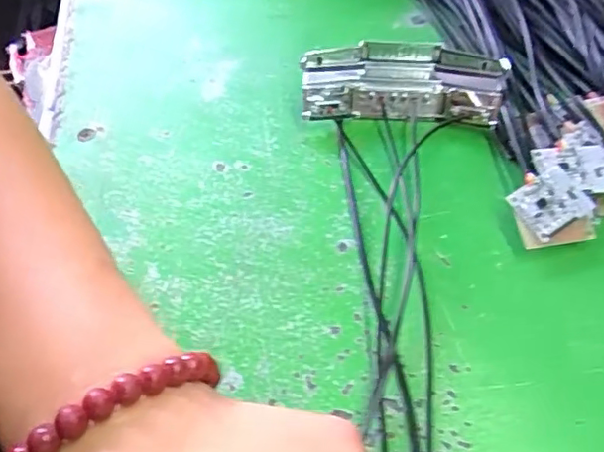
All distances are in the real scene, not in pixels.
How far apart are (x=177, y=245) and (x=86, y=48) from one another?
16.3cm

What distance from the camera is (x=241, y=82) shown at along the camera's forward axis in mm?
335

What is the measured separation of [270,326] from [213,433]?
9.3 centimetres

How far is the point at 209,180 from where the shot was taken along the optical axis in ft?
0.96

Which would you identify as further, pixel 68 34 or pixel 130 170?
pixel 68 34

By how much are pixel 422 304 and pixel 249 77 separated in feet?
0.55

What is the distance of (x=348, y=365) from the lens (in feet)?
0.77

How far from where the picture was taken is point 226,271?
10.38 inches

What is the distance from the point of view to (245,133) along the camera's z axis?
12.20 inches

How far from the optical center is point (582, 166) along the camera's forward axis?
275 mm

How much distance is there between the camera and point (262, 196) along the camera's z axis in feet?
0.94

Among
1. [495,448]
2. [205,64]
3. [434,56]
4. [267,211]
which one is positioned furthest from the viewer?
[205,64]

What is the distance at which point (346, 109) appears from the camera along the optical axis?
0.31 metres

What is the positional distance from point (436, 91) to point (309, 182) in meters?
0.08

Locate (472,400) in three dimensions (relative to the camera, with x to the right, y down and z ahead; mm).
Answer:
(65, 66, 227)

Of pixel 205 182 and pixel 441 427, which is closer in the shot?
pixel 441 427

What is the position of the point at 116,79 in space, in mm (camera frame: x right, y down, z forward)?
(-108, -85, 343)

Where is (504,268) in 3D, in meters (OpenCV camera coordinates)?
(0.087, 0.018, 0.257)

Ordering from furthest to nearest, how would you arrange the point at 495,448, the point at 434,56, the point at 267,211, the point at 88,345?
the point at 434,56, the point at 267,211, the point at 495,448, the point at 88,345

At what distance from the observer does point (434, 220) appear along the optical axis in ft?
0.90

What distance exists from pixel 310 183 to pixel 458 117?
0.08m

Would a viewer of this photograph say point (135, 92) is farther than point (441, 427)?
Yes

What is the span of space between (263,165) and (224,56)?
0.293 feet
